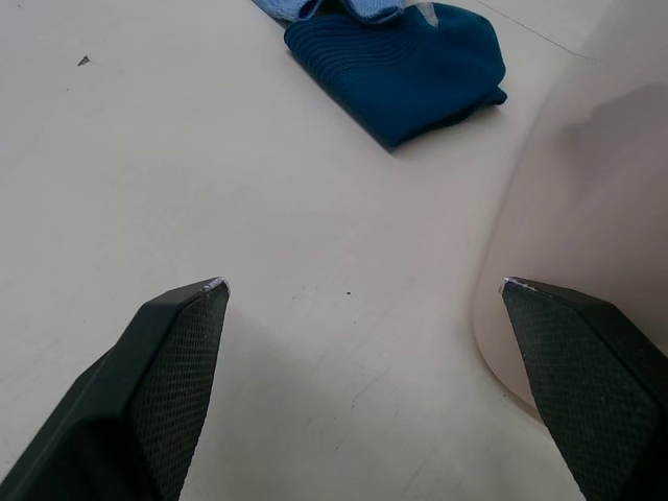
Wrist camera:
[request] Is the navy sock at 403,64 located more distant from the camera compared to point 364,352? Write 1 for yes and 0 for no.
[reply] 1
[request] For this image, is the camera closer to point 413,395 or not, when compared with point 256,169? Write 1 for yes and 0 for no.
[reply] 1
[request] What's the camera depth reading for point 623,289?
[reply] Roughly 8.0 cm.
